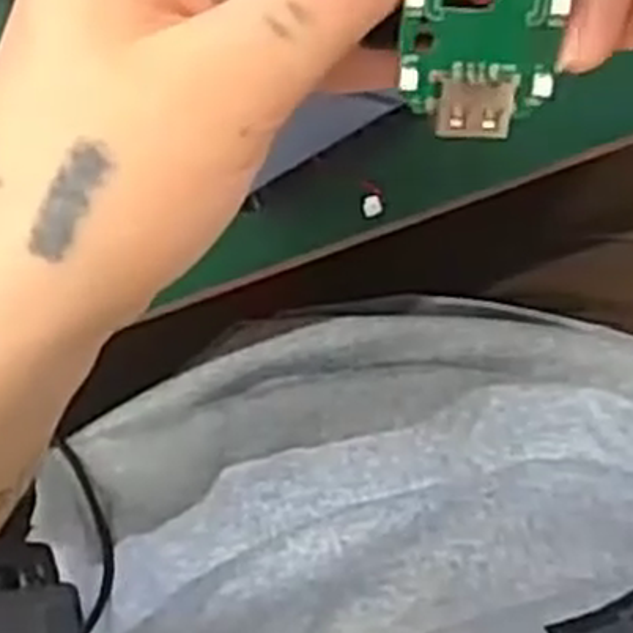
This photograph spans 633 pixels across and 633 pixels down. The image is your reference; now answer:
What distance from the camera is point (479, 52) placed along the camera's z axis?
21.3 centimetres

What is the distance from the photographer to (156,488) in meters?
0.442

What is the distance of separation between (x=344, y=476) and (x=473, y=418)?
5.0 cm

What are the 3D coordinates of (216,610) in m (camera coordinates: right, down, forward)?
(-0.032, 0.091, 0.380)

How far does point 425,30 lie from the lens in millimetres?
210

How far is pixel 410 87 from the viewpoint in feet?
0.700

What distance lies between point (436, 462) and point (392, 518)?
4.5cm

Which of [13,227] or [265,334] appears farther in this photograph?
[265,334]

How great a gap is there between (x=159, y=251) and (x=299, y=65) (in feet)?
0.135

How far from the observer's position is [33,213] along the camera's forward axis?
0.196 meters

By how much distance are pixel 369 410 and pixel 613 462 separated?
8.6 cm

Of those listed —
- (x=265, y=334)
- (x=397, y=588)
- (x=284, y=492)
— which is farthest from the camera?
(x=265, y=334)

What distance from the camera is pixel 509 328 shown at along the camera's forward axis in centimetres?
45.7

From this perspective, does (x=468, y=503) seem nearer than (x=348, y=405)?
Yes

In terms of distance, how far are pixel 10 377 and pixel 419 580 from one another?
0.613 feet

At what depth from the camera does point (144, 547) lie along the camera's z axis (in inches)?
17.04

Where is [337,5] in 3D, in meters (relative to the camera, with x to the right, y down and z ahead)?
(0.004, -0.054, 0.199)

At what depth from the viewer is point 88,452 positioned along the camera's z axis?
1.488ft

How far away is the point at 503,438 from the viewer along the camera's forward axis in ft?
1.394

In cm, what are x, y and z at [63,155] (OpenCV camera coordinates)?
(-4.3, -2.7, 19.4)

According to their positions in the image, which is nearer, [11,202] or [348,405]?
[11,202]

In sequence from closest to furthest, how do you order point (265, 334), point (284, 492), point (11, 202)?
1. point (11, 202)
2. point (284, 492)
3. point (265, 334)

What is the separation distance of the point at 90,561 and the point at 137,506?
2.6cm
